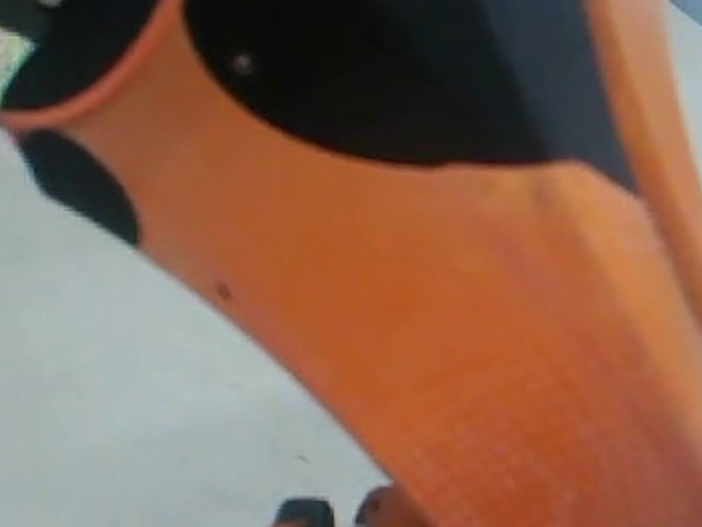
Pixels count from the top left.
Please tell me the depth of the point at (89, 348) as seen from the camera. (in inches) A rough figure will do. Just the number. 17
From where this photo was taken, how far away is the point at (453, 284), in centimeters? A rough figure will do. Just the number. 8
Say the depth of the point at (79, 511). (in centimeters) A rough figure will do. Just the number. 36
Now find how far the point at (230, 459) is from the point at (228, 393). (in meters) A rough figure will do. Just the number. 0.04
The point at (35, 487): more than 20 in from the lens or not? no
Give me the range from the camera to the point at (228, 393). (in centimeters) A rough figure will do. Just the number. 42
